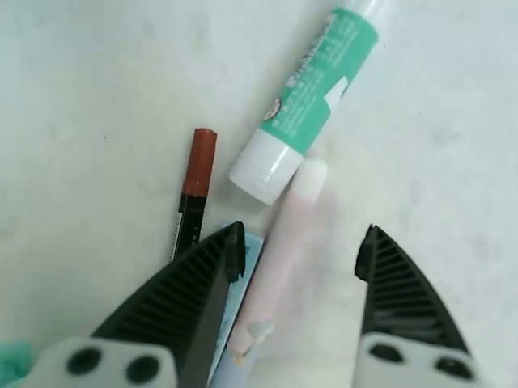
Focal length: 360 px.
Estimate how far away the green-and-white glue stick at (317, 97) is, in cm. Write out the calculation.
Real span ≈ 2.2 cm
Opposite edges: (287, 78), (334, 108)
Span in pixels = √((334 - 287)² + (108 - 78)²) = 56 px
Distance from the camera = focal length × real span / span in pixels = 360 × 2.2 / 56 = 14.1 cm
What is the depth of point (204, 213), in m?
0.16
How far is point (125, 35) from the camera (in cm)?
16.3
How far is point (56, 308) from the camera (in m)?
0.16
